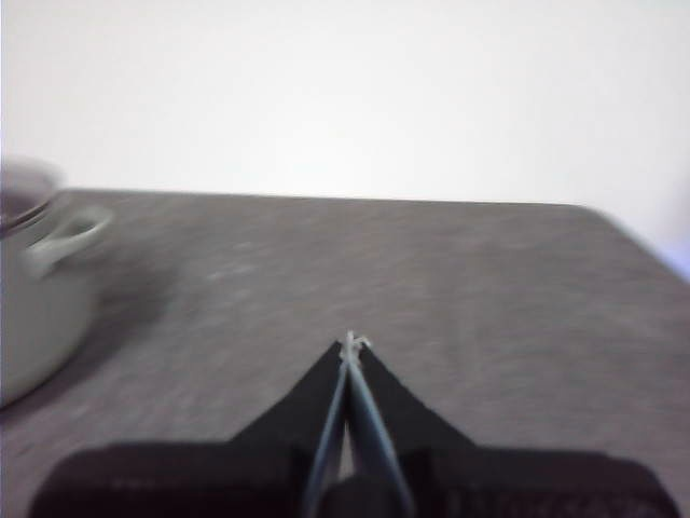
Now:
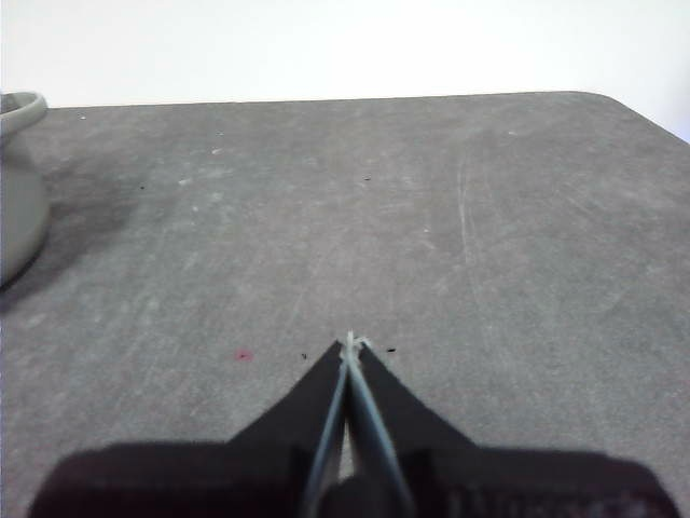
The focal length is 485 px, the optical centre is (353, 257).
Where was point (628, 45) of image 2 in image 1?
[622, 168]
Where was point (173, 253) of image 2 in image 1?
[201, 351]
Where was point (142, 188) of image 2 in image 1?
[175, 280]
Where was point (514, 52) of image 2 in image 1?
[518, 168]
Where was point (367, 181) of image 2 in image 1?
[379, 287]
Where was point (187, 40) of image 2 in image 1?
[224, 140]
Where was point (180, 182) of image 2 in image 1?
[209, 277]
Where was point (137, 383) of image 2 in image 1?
hidden
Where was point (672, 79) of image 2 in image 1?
[664, 199]
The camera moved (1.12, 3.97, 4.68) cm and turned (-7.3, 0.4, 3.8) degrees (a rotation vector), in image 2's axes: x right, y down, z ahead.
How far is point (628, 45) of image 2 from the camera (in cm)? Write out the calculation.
In image 1: (622, 168)
Lens distortion: small
Corrected for the turn = (622, 168) rotated by (7.3, -0.4, -3.8) degrees = (618, 84)
Shift in y = 84 - 45 = 39 px
Pixels from centre = 84 - 257 = -173 px
Depth = (focal length * move down - pixels from centre * move ahead) / shift = (485 * 3.97 - (-173) * 4.68) / 39 = (1925.45 - (-809.64)) / 39 = 2735.09 / 39 = 70.1 cm
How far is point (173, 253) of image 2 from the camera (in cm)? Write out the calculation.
In image 1: (201, 351)
Lens distortion: small
Corrected for the turn = (201, 351) rotated by (7.3, -0.4, -3.8) degrees = (204, 298)
Shift in y = 298 - 253 = 45 px
Pixels from centre = 298 - 257 = 41 px
Depth = (focal length * move down - pixels from centre * move ahead) / shift = (485 * 3.97 - 41 * 4.68) / 45 = (1925.45 - 191.88) / 45 = 1733.57 / 45 = 38.5 cm
